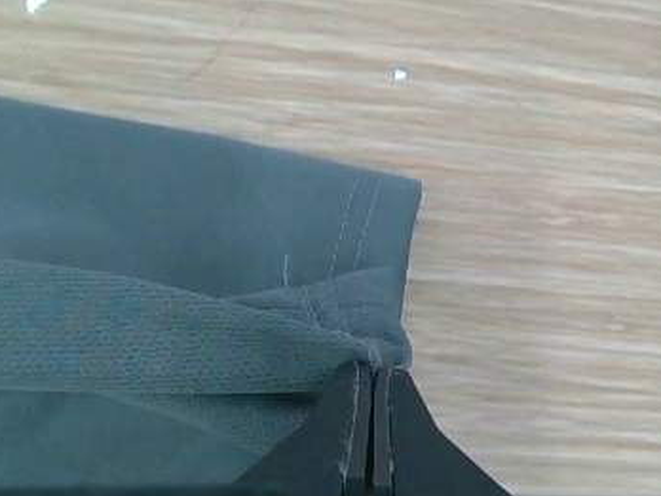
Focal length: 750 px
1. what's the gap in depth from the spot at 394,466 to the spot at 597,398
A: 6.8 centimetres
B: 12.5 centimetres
B: 12.5 centimetres
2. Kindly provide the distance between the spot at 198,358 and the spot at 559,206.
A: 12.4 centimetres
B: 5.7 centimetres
A: 12.4 centimetres
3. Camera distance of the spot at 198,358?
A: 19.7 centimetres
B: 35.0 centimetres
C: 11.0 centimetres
A: 19.7 centimetres
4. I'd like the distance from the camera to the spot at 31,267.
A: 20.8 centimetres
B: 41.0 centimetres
A: 20.8 centimetres
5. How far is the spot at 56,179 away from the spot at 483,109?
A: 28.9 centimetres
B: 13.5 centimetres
B: 13.5 centimetres
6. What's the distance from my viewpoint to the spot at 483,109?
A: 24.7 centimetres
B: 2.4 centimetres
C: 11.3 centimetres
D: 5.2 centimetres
A: 24.7 centimetres
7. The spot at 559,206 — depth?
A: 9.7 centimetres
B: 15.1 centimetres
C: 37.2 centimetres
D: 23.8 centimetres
D: 23.8 centimetres
